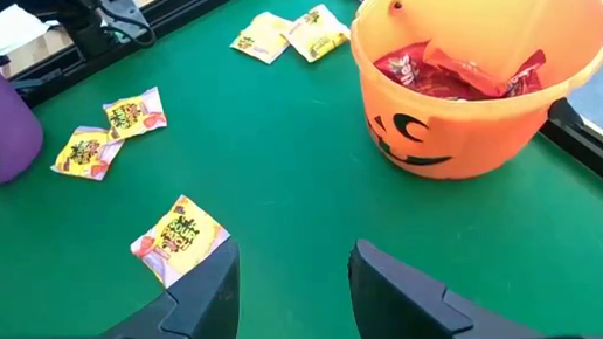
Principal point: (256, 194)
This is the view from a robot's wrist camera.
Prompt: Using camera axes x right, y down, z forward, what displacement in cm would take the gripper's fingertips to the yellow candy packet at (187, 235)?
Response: (-8.9, 2.6, 29.3)

